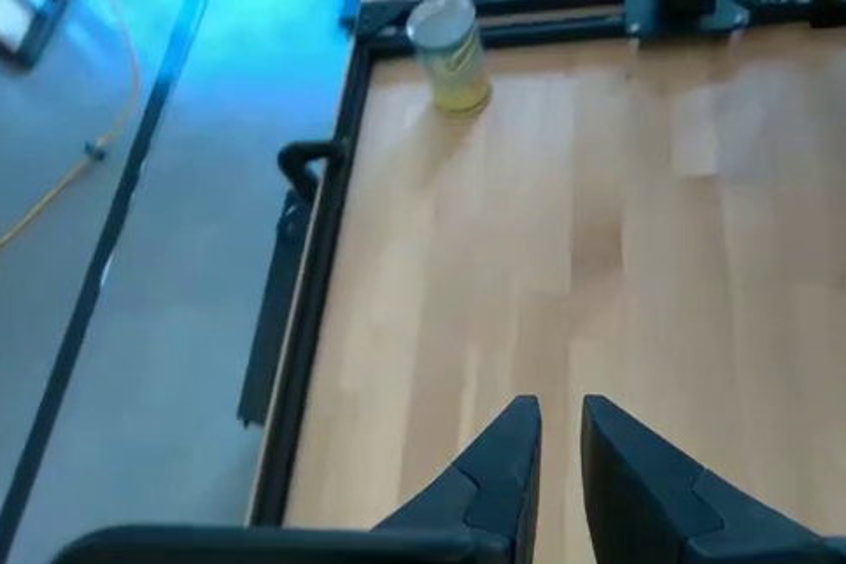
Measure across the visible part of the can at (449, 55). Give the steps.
Real size ≈ 6.4 cm
Opposite edges: (420, 62), (482, 49)
Size in pixels = √((482 − 420)² + (62 − 49)²) = 63 px
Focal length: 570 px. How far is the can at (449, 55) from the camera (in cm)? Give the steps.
Depth = focal length × real size ÷ size in pixels = 570 × 6.4 ÷ 63 = 57.9 cm
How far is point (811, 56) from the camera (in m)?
0.585
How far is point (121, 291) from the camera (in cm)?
166.5
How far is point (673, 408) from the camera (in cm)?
46.8
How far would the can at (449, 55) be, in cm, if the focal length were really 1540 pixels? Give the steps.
Depth = focal length × real size ÷ size in pixels = 1540 × 6.4 ÷ 63 = 156.4 cm
